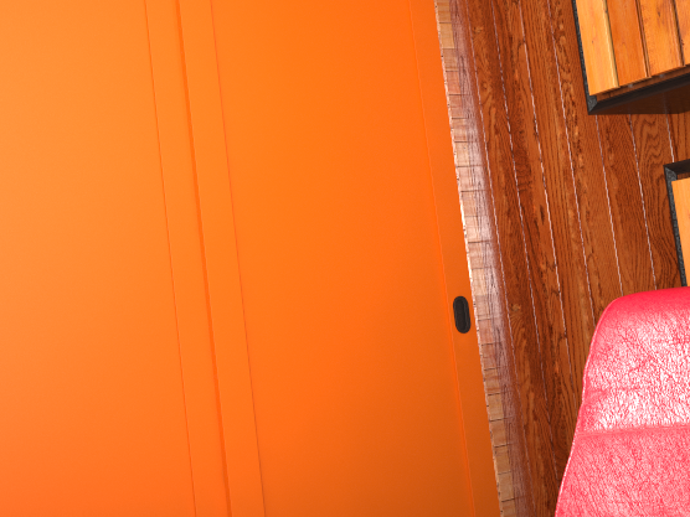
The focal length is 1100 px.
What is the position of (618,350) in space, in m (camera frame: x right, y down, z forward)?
(0.32, 0.11, 1.30)

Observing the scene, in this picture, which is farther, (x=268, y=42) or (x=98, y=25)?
(x=268, y=42)

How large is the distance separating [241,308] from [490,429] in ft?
2.95

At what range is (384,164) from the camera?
129 inches

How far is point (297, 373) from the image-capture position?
3.06 m

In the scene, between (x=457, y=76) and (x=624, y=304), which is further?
(x=457, y=76)

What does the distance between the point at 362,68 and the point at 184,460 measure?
4.10ft

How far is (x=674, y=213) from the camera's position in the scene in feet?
7.74

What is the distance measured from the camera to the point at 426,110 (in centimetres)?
336

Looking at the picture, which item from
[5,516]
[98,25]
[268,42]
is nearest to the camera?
[5,516]

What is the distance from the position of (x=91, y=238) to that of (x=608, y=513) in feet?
6.10

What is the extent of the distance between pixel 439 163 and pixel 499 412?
2.54 ft

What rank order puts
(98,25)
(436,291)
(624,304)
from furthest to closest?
(436,291)
(98,25)
(624,304)

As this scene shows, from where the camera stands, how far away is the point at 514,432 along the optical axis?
132 inches

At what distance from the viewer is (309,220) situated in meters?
3.13

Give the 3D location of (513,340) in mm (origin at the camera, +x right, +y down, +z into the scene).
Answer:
(499, 241, 3315)

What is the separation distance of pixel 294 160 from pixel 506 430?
1.05 meters

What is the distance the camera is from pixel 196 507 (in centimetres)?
289

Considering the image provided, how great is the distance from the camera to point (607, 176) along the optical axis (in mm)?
2927

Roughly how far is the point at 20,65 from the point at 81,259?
0.52 m

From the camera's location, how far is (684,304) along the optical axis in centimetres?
129

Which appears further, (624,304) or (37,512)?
(37,512)

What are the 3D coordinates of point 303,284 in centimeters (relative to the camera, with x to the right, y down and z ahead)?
(-12, 7, 309)
